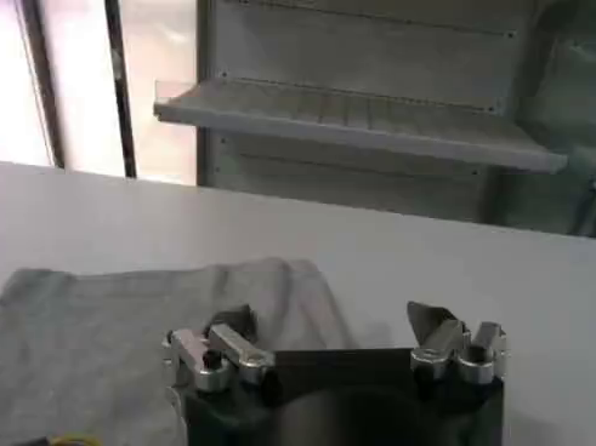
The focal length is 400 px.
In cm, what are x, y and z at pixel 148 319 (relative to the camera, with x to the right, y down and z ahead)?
(-7.9, 5.1, 21.5)

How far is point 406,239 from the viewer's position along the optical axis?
31.6 centimetres

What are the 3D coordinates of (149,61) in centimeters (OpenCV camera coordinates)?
(-40.6, -44.5, 113.5)

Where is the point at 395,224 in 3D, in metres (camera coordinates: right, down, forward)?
(0.083, 0.002, 0.339)

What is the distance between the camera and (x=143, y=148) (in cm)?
123.9

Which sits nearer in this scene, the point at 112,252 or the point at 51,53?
the point at 112,252

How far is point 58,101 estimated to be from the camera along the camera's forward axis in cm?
159.5

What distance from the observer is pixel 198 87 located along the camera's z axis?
3.477 ft

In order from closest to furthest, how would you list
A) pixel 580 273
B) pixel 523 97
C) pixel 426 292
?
pixel 426 292 → pixel 580 273 → pixel 523 97

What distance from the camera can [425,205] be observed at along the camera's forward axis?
126.5 centimetres

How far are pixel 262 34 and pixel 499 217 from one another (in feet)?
2.91

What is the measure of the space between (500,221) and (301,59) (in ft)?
2.54

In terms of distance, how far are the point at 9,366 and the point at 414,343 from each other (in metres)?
0.19

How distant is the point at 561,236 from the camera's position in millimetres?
344

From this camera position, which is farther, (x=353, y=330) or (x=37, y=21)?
(x=37, y=21)

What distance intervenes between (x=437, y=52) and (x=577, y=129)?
0.44 m

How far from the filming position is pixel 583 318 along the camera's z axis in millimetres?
242

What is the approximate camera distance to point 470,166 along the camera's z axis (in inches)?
46.50

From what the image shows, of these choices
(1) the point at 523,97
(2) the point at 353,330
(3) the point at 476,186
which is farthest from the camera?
(3) the point at 476,186

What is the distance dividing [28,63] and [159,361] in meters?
1.78

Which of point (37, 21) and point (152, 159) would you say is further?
point (37, 21)

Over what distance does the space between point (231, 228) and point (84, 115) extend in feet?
5.14

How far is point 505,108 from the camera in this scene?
1.14m
